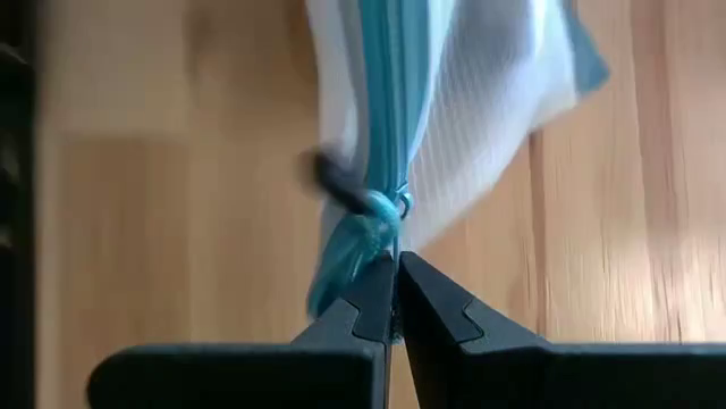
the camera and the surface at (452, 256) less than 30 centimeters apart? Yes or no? Yes
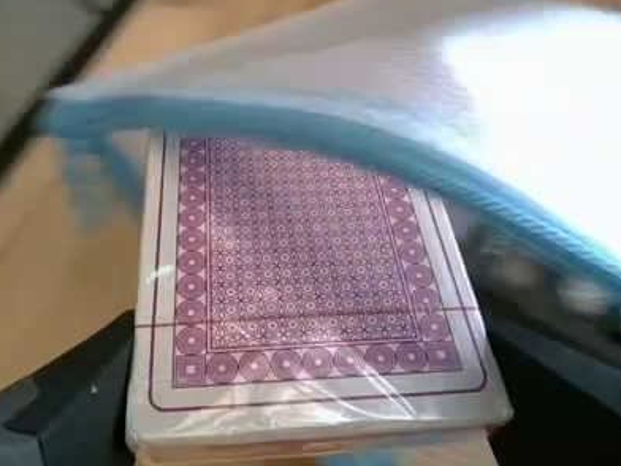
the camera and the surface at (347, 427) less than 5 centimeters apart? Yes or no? No
